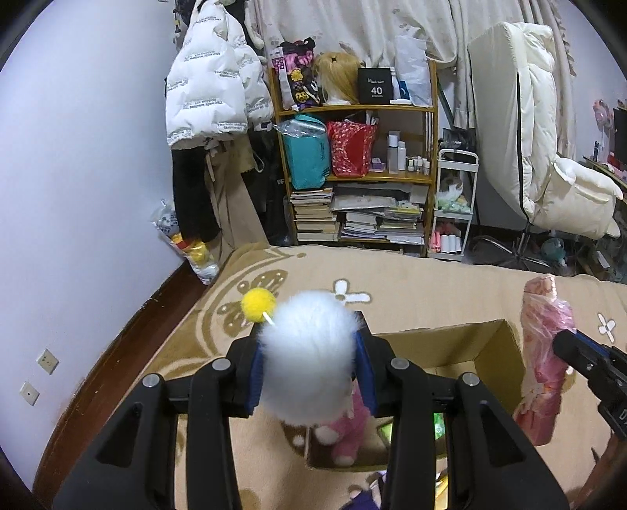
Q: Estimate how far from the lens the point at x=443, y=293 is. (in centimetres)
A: Approx. 43 cm
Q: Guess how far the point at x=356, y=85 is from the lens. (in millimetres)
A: Approx. 824 mm
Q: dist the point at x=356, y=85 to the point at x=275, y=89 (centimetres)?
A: Approx. 34 cm
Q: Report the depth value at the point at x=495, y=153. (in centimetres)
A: Approx. 64 cm
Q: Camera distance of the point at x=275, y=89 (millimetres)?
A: Approx. 839 mm
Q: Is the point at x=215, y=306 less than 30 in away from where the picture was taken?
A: Yes
